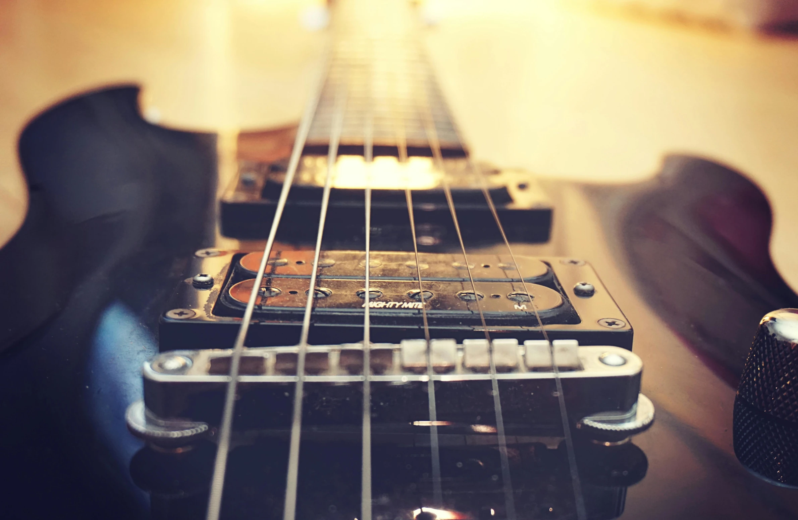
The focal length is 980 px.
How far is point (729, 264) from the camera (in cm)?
24.8
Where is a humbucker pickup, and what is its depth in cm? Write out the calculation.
Position in the image: (392, 298)
Edge pixels: (172, 298), (613, 301)
Size in the image = √((613 − 172)² + (301 − 298)²) = 441 px
Actual size ≈ 8.7 cm
Depth = focal length × actual size ÷ size in the image = 980 × 8.7 ÷ 441 = 19.3 cm
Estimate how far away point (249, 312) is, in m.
0.183
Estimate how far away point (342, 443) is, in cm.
16.9
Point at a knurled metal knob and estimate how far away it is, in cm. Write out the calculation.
Position in the image: (162, 428)
Edge pixels: (124, 418), (205, 435)
Size in the image = √((205 − 124)² + (435 − 418)²) = 83 px
Actual size ≈ 1.4 cm
Depth = focal length × actual size ÷ size in the image = 980 × 1.4 ÷ 83 = 16.5 cm
